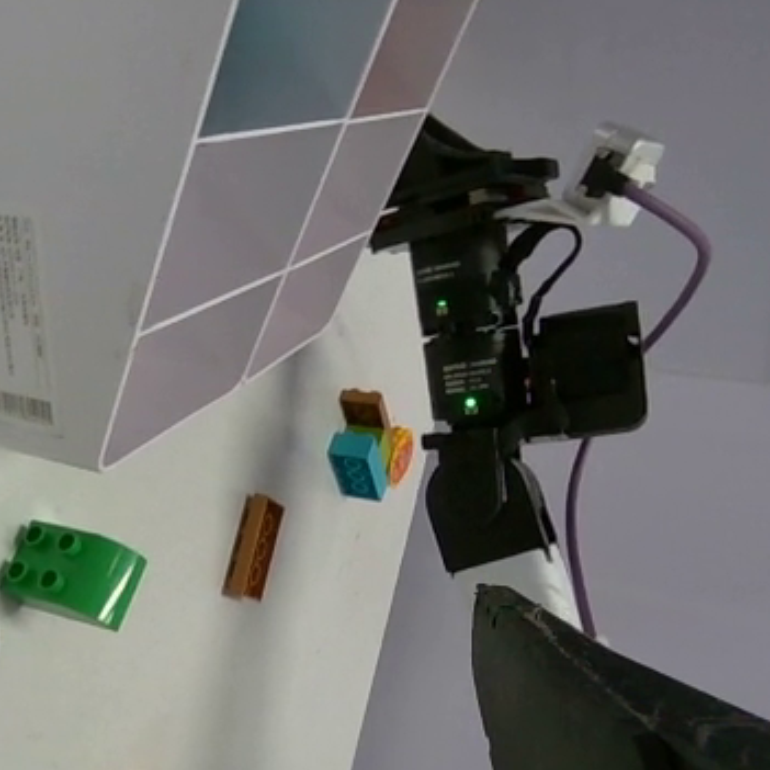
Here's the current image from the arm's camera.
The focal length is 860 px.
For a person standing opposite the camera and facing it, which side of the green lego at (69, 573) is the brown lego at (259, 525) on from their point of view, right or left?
left
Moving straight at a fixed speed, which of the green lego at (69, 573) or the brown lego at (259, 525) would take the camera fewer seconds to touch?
the green lego
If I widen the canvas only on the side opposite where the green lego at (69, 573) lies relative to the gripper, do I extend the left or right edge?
right
